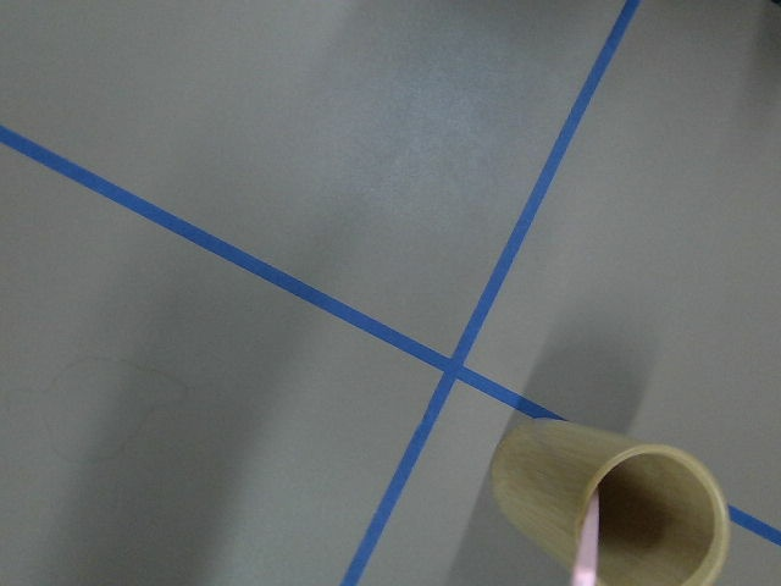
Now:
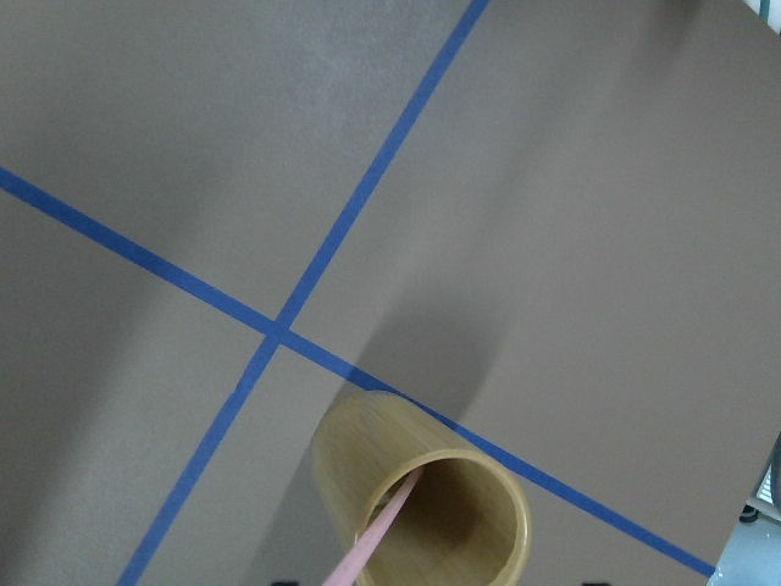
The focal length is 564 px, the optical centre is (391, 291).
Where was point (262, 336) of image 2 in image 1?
[441, 372]
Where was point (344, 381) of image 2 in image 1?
[514, 410]
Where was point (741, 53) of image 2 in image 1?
out of view
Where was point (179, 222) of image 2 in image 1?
[369, 279]
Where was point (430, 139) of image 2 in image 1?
[567, 192]
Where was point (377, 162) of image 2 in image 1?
[524, 216]
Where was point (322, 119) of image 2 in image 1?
[475, 184]
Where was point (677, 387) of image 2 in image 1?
out of view
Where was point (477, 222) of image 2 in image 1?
[617, 260]
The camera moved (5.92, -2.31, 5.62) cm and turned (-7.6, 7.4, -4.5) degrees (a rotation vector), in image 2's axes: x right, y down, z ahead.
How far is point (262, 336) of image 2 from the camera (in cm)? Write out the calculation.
Same point in image 1: (441, 372)
Lens distortion: small
Without the rotation = (441, 372) rotated by (7.6, -7.4, 4.5) degrees = (364, 297)
Parallax in x = 364 - 262 = 102 px
Pixels from centre = 364 - 391 = -27 px
Depth = (focal length * move right - pixels from centre * move ahead) / parallax = (564 * 5.92 - (-27) * 5.62) / 102 = (3338.88 - (-151.74)) / 102 = 3490.62 / 102 = 34.2 cm
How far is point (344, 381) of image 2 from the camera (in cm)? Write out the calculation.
Same point in image 1: (514, 410)
Lens distortion: small
Without the rotation = (514, 410) rotated by (7.6, -7.4, 4.5) degrees = (431, 338)
Parallax in x = 431 - 344 = 87 px
Pixels from centre = 431 - 391 = 40 px
Depth = (focal length * move right - pixels from centre * move ahead) / parallax = (564 * 5.92 - 40 * 5.62) / 87 = (3338.88 - 224.8) / 87 = 3114.08 / 87 = 35.8 cm
